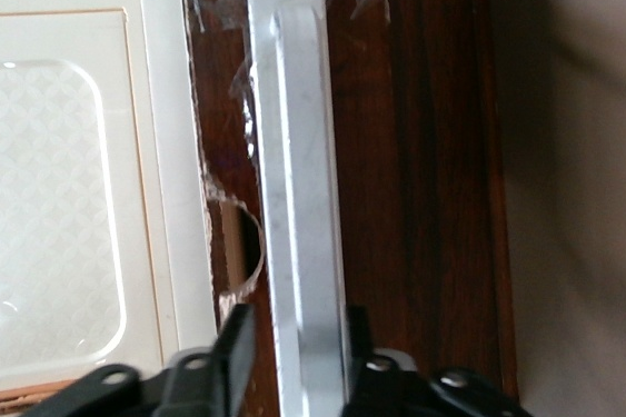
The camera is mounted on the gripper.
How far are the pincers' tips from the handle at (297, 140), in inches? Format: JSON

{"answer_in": 2.6}

